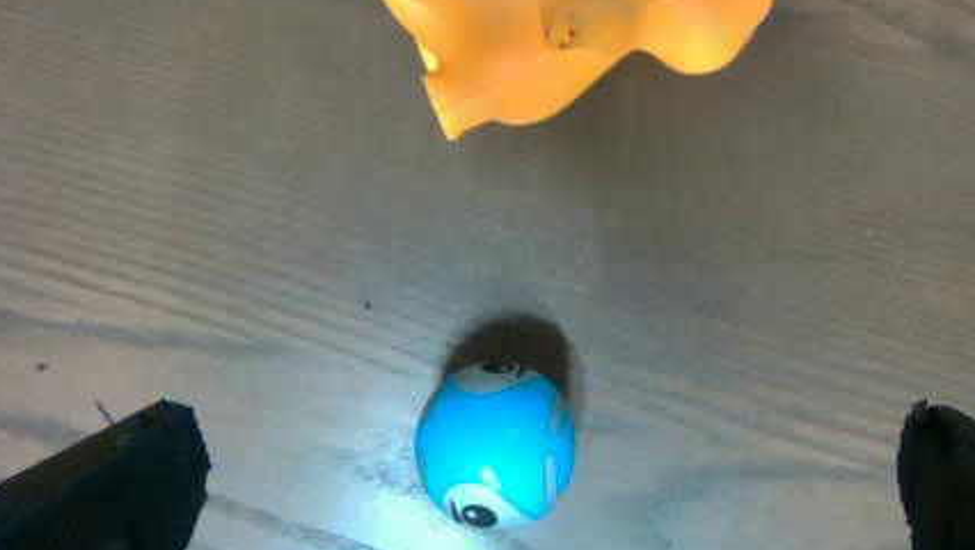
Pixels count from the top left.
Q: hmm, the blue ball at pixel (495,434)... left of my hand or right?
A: left
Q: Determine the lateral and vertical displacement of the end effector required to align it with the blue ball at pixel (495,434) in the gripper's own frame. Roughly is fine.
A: 0.02 m left; 0.12 m down
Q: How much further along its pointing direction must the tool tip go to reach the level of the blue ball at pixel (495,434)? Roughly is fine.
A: 0.12 m
